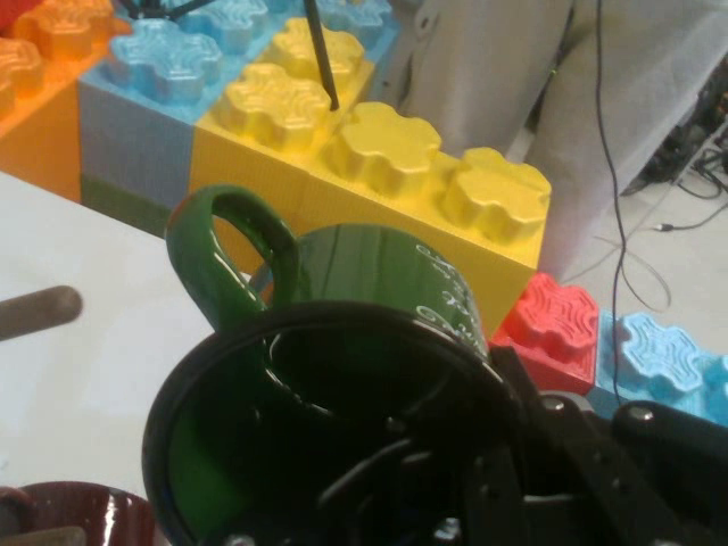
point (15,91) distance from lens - 34.5 in.
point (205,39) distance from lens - 39.9 in.
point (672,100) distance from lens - 37.5 in.
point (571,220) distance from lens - 46.0 in.
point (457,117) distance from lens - 42.5 in.
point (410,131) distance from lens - 38.9 in.
